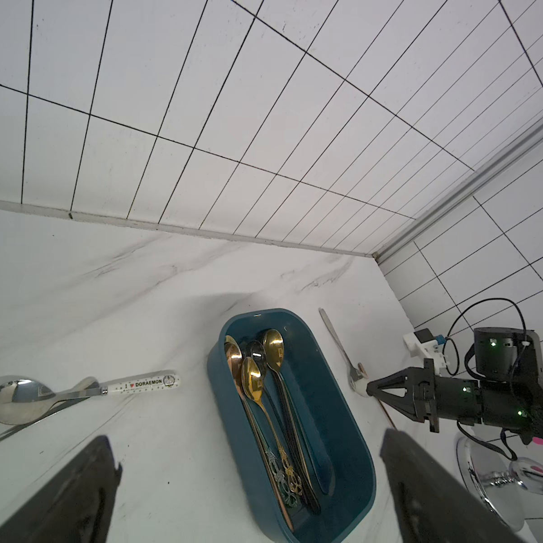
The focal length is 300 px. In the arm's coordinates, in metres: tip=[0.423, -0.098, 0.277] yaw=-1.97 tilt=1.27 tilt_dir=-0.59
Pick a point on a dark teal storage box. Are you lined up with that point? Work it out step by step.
Dark teal storage box: pixel (226, 422)
Spot straight below the gripper: (82, 526)
Gap right in the image ≈ 0.129 m
Gap up in the image ≈ 0.096 m
Image right, in the arm's axes = (cos(yaw), sin(yaw)) = (cos(-1.97), sin(-1.97)) = (-0.389, -0.921)
Image up, in the arm's axes = (-sin(yaw), cos(yaw)) = (0.921, -0.389)
Move = gap right · image right + gap up · image up = 0.129 · (-0.389, -0.921) + 0.096 · (0.921, -0.389) = (0.038, -0.156) m
Goal = tip + move = (0.423, -0.098) + (0.038, -0.156) = (0.461, -0.254) m
Distance to move = √(0.038² + (-0.156)²) = 0.161 m
Lined up (within 0.02 m)? 0.161 ≥ 0.02, so no
